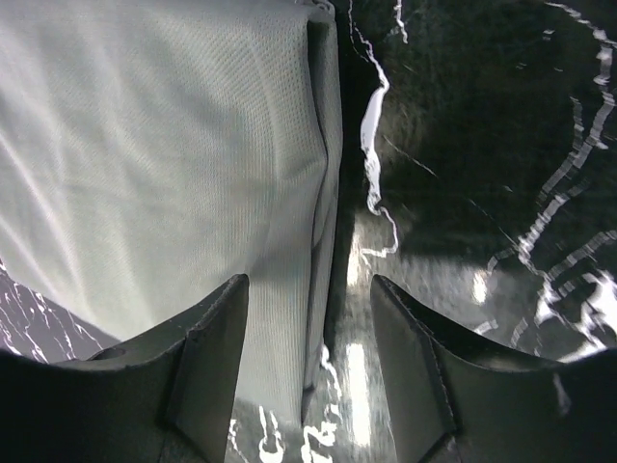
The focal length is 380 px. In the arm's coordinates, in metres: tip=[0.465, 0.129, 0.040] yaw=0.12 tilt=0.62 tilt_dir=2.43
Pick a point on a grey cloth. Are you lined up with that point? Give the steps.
Grey cloth: at (172, 132)
Going straight down, the gripper lands at: (327, 263)
Offset right in the image ≈ -0.062 m
Offset up in the image ≈ 0.055 m
Image right, in the arm's axes = (cos(yaw), sin(yaw)) = (cos(0.12), sin(0.12)) = (0.993, 0.120)
Image up, in the arm's axes = (-sin(yaw), cos(yaw)) = (-0.120, 0.993)
Move = offset right × image right + offset up × image up = -0.062 × (0.993, 0.120) + 0.055 × (-0.120, 0.993) = (-0.068, 0.047) m
Target = tip + move = (0.465, 0.129) + (-0.068, 0.047) = (0.397, 0.176) m
Length of the move = √((-0.068)² + 0.047²) = 0.083 m
Lined up (within 0.02 m)? 0.083 ≥ 0.02, so no
